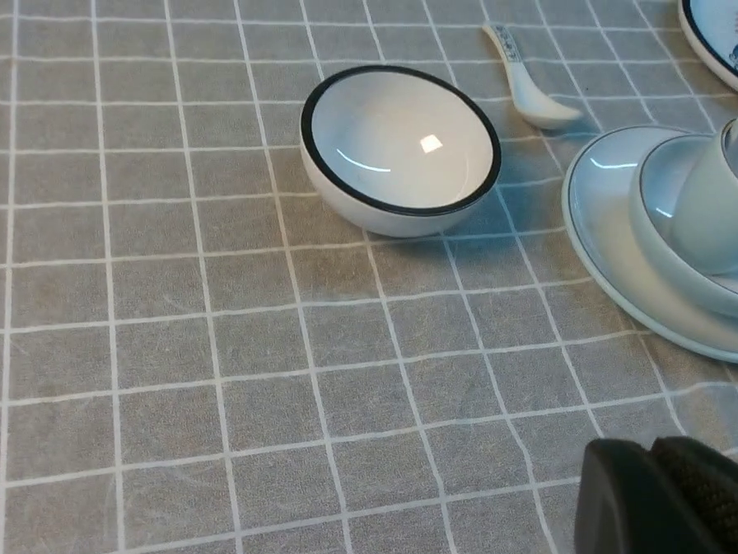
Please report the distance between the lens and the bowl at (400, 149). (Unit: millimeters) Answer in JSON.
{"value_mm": 447}
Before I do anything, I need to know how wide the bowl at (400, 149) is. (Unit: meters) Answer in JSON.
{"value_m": 0.11}
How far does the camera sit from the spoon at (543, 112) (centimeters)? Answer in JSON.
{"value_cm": 51}
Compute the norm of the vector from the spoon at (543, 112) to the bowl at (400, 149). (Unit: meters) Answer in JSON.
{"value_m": 0.12}
